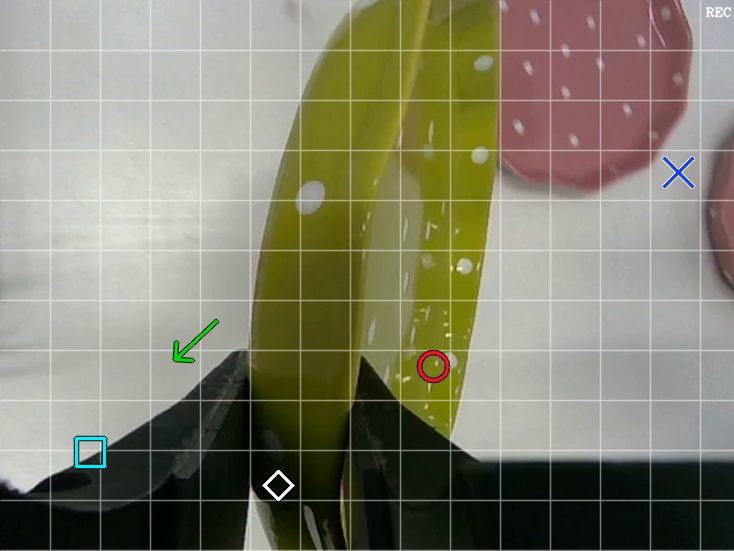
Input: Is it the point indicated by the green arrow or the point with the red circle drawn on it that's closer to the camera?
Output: point with the red circle drawn on it
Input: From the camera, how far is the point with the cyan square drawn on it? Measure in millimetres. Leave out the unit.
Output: 350
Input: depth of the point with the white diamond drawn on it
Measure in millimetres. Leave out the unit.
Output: 118
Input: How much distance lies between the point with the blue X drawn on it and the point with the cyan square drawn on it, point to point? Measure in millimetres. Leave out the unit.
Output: 450
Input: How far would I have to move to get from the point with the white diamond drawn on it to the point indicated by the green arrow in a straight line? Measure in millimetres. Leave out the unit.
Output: 266
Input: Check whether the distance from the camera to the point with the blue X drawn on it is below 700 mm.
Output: yes
